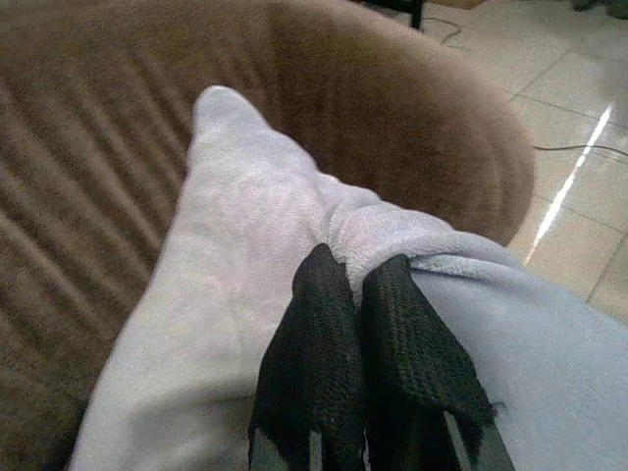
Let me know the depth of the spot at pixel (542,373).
About 82 millimeters
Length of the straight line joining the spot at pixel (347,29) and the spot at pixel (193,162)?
About 326 millimeters
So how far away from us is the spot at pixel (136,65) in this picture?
About 396 millimeters
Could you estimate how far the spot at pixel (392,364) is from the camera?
About 63 millimeters
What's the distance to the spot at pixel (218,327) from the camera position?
About 120 millimeters
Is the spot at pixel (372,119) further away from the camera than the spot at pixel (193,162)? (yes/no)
Yes
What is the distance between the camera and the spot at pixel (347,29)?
About 431 millimeters
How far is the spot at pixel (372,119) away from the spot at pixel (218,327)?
About 372 millimeters
